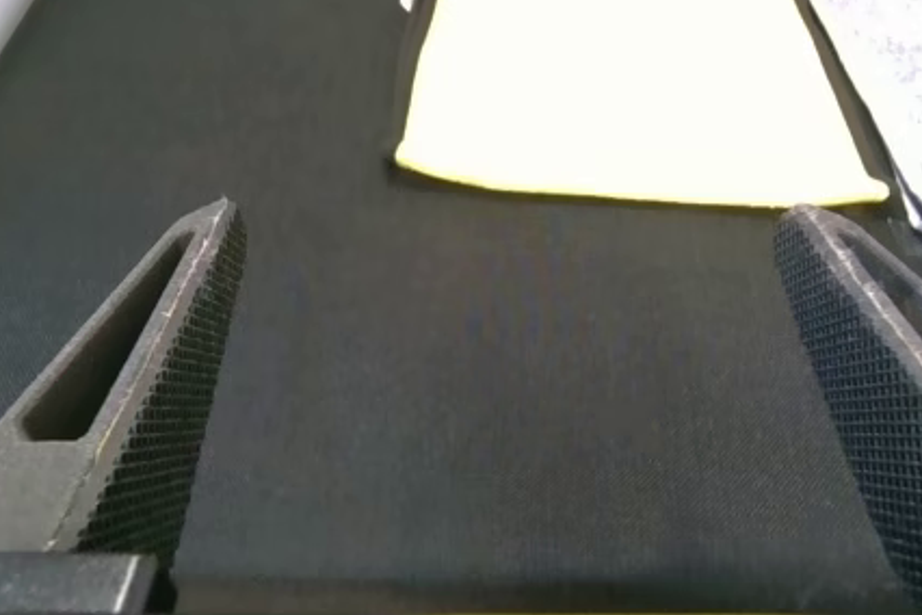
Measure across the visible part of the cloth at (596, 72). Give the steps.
Actual size: about 29.4 cm
Endpoints: (418, 65), (826, 82)
Apparent size = sqrt((826 - 418)^2 + (82 - 65)^2) = 408 px
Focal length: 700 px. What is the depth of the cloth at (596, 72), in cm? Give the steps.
Depth = focal length * actual size / apparent size = 700 * 29.4 / 408 = 50.4 cm
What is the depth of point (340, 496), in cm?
30.8
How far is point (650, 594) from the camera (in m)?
0.29
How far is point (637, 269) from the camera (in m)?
0.40
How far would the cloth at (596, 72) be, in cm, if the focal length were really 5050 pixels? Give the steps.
Depth = focal length * actual size / apparent size = 5050 * 29.4 / 408 = 363.9 cm
